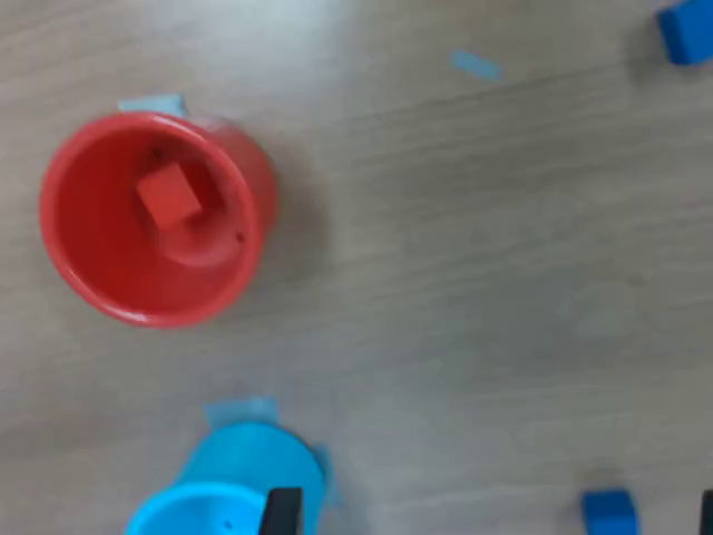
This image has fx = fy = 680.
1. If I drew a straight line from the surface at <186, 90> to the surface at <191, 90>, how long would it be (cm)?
0.2 centimeters
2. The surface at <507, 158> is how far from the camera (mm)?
336 millimeters
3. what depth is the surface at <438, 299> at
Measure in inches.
14.3 inches
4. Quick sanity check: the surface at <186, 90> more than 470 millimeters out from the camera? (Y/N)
N
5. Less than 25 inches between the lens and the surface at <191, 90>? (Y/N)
Y
